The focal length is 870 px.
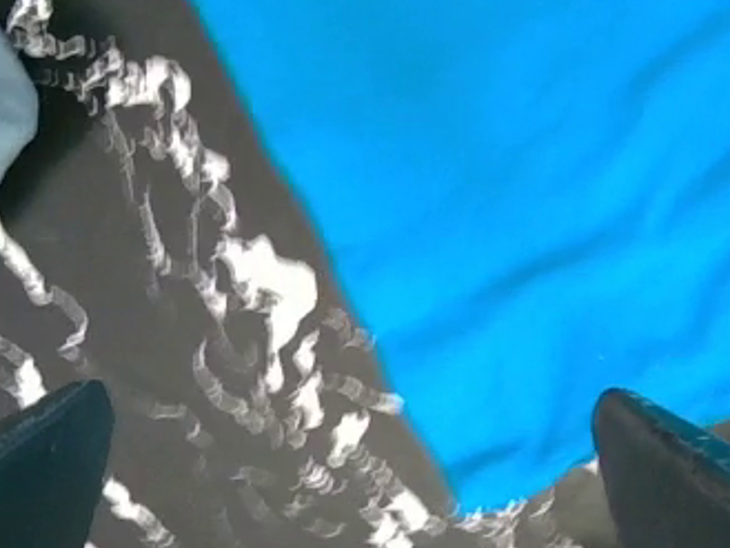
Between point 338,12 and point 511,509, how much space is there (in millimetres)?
184

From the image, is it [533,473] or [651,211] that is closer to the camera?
[651,211]

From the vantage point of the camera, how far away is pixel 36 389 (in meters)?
0.359

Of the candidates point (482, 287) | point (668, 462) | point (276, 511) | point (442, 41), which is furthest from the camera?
point (276, 511)

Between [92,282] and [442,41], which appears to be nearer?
[442,41]

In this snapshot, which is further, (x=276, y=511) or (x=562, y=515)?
(x=276, y=511)

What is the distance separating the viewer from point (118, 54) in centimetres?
29.5

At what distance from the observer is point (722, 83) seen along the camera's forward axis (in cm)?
24.6

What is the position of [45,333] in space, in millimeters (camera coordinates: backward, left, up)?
(-347, 129, -24)

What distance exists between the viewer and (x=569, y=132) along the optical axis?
0.262m

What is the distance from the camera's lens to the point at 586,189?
10.50 inches

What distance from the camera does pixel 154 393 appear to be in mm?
342

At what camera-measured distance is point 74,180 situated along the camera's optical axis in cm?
31.8

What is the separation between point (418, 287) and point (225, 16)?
108 mm

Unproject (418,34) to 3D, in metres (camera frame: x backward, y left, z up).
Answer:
(-0.265, -0.016, 0.073)

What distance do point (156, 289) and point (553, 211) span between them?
0.149 m

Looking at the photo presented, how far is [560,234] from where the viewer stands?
0.274 meters

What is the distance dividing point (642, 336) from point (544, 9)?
106mm

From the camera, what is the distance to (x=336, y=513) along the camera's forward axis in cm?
33.8

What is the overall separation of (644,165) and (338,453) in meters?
0.154

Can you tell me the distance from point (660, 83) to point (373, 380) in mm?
139

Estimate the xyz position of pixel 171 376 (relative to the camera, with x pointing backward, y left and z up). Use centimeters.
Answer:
(-33.7, 7.5, -4.0)

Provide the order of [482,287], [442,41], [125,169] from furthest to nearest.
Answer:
1. [125,169]
2. [482,287]
3. [442,41]
